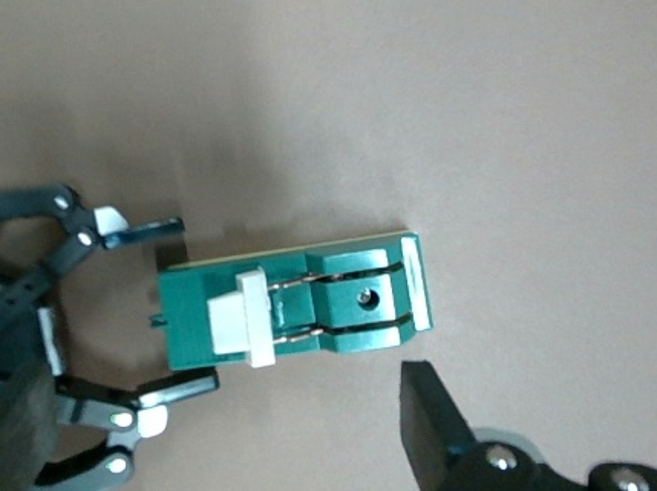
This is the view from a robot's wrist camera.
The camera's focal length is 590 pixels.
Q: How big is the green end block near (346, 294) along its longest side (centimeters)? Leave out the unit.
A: 12.1
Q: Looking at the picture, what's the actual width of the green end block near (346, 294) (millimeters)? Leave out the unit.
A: 45
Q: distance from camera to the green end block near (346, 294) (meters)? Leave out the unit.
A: 0.242
